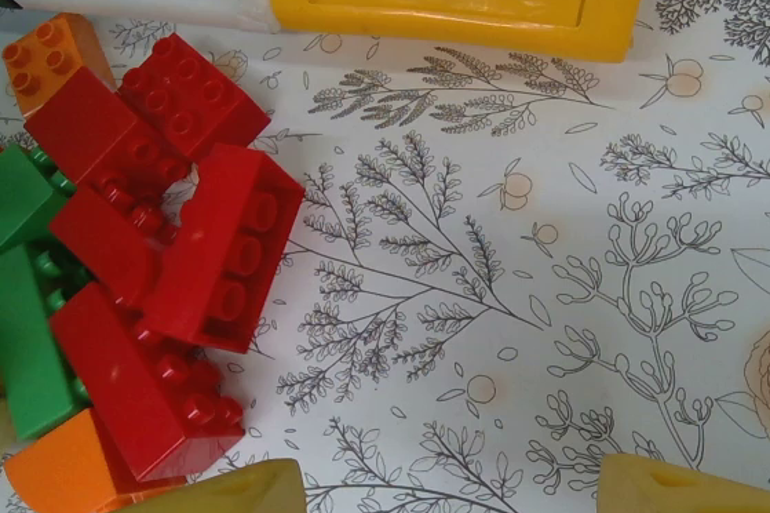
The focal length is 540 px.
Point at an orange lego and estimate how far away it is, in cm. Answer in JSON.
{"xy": [44, 57], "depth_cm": 21.8}
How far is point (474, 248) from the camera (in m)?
0.183
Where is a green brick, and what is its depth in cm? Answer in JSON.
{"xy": [42, 276], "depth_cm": 18.0}
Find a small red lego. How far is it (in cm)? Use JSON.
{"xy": [160, 407], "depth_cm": 15.5}
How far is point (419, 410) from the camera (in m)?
0.172
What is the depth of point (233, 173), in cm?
17.0
